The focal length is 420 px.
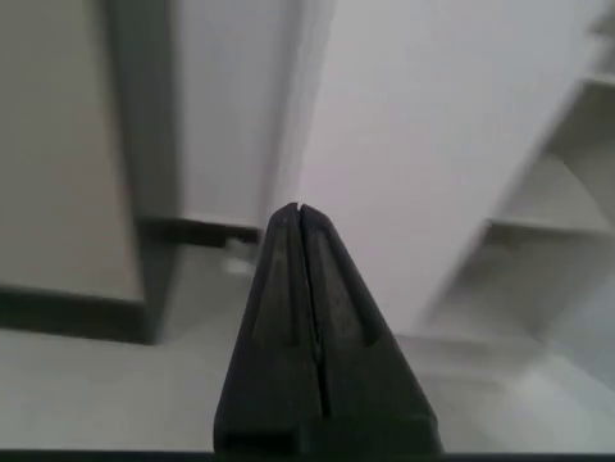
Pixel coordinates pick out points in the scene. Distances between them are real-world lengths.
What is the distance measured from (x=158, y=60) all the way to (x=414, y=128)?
0.343 metres

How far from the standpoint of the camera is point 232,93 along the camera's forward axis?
2.206ft

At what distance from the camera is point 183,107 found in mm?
686

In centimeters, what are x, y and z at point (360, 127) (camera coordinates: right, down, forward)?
(5.1, -10.1, 42.0)

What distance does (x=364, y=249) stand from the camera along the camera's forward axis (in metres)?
0.544

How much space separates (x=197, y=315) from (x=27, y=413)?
0.312 metres

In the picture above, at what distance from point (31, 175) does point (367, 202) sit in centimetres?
38.5

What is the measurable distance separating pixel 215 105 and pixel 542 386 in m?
0.780

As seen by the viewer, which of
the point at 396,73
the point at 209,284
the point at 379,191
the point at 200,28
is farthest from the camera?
the point at 209,284

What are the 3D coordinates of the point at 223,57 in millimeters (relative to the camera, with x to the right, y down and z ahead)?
(-129, -265, 633)

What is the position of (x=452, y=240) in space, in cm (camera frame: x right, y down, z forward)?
(17.7, 1.2, 53.5)

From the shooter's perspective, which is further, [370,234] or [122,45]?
[370,234]

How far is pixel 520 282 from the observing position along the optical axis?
0.786m

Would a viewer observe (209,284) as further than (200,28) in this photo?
Yes

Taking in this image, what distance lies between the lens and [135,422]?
63.0 centimetres

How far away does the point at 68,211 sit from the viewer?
0.485 metres

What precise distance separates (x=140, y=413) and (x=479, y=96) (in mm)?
639

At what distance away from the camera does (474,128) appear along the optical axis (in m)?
0.428

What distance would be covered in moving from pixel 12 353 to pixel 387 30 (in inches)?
29.18

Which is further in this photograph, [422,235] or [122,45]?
[422,235]

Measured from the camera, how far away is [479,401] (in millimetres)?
774

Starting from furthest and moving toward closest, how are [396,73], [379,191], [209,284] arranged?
[209,284] > [379,191] > [396,73]

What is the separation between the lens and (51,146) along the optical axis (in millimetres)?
424
